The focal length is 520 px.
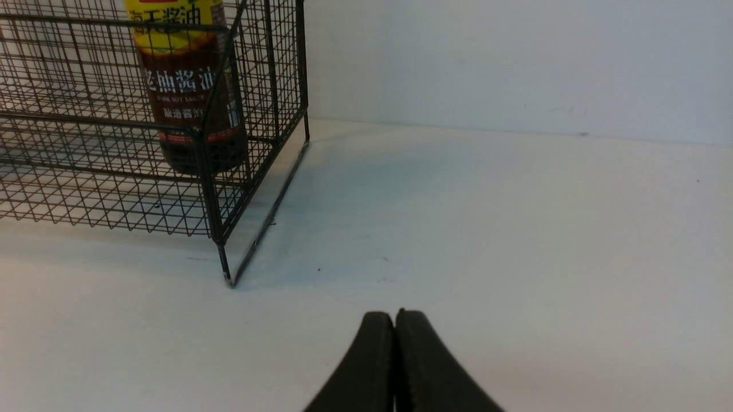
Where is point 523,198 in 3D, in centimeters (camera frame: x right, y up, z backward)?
(13.2, 1.6, -47.2)

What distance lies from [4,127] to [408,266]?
0.44m

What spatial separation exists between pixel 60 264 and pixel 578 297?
37.3cm

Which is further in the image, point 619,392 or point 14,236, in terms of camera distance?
point 14,236

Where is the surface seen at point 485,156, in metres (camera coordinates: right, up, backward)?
(0.111, 0.061, -0.534)

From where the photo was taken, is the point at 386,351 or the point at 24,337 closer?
the point at 386,351

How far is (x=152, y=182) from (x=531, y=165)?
1.188 feet

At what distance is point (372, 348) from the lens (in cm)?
9.5

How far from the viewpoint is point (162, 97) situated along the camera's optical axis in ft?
1.19

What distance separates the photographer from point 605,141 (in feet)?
1.88

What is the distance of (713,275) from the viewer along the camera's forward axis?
1.288 feet

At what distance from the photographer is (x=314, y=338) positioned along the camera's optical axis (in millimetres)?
331

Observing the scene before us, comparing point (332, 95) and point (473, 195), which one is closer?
point (473, 195)

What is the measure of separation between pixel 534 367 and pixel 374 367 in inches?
10.13

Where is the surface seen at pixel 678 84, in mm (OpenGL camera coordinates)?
(304, 133, -527)

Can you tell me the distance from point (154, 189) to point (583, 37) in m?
0.43

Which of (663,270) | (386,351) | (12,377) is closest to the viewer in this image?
(386,351)

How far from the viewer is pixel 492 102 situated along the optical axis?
1.861 ft

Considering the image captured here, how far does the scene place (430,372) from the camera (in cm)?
8.7

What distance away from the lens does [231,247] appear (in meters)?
0.40

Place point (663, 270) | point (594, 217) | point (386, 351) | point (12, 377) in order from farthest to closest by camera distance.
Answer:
point (594, 217)
point (663, 270)
point (12, 377)
point (386, 351)

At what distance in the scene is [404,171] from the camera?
0.51 metres

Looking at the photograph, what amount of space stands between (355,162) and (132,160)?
0.695 ft
